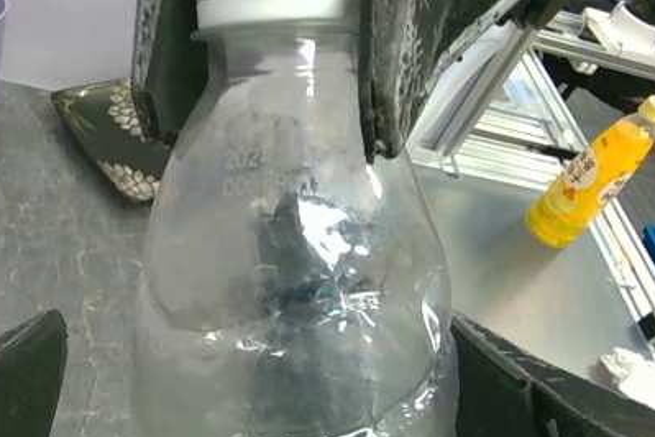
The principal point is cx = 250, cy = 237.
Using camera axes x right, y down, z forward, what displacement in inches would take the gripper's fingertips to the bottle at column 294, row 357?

(0.3, 0.0, -2.1)

